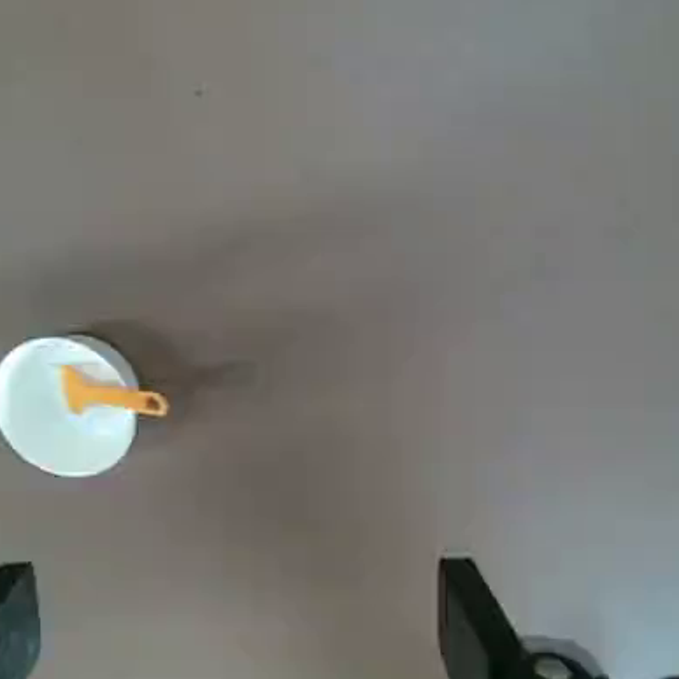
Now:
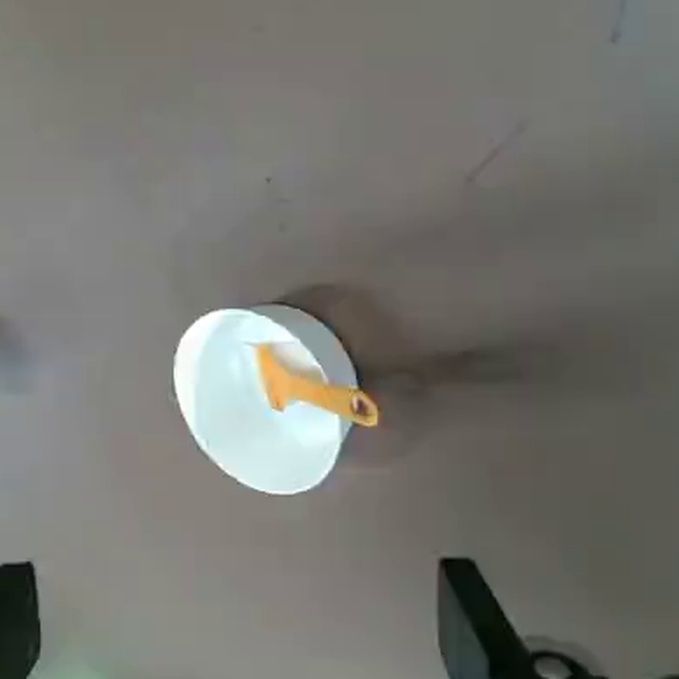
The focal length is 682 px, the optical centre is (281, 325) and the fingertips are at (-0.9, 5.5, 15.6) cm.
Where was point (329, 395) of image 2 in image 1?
[128, 396]
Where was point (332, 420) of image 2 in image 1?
[124, 416]
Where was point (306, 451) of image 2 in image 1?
[101, 444]
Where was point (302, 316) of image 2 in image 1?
[97, 342]
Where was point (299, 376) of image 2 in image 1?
[96, 387]
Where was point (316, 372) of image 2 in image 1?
[113, 382]
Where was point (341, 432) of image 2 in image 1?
[134, 425]
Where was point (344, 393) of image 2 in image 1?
[140, 394]
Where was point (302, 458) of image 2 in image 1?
[99, 449]
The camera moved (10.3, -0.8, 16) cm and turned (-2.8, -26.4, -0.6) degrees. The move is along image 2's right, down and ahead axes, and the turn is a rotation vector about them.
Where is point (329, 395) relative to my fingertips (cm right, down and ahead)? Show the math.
In image 1: (128, 396)
Lens distortion: small
Corrected for the turn = (128, 396) rotated by (2.8, 26.4, 0.6) degrees = (447, 362)
Shift in x = 447 - 329 = 118 px
Pixels from centre = 447 - 281 = 166 px
Depth = (focal length * move right - pixels from centre * move ahead) / shift = (682 * 10.3 - 166 * 16) / 118 = (7024.6 - 2656) / 118 = 4368.6 / 118 = 37.0 cm
Right of the camera = (x - centre x) * depth / focal length = (329 - 281) * 37.0 / 682 = 2.6 cm
Down from the camera = (y - centre y) * depth / focal length = (395 - 325) * 37.0 / 682 = 3.8 cm
Offset = (right, down, depth) - fingertips = (2.6, 3.8, 37.0) - (-0.9, 5.5, 15.6) = (3.5, -1.7, 21.4) cm
Between the fingers? no
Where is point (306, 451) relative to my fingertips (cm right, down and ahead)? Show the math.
In image 1: (101, 444)
Lens distortion: small
Corrected for the turn = (101, 444) rotated by (2.8, 26.4, 0.6) degrees = (420, 408)
Shift in x = 420 - 306 = 114 px
Pixels from centre = 420 - 281 = 139 px
Depth = (focal length * move right - pixels from centre * move ahead) / shift = (682 * 10.3 - 139 * 16) / 114 = (7024.6 - 2224) / 114 = 4800.6 / 114 = 42.1 cm
Right of the camera = (x - centre x) * depth / focal length = (306 - 281) * 42.1 / 682 = 1.5 cm
Down from the camera = (y - centre y) * depth / focal length = (451 - 325) * 42.1 / 682 = 7.8 cm
Offset = (right, down, depth) - fingertips = (1.5, 7.8, 42.1) - (-0.9, 5.5, 15.6) = (2.4, 2.3, 26.5) cm
Between the fingers? no
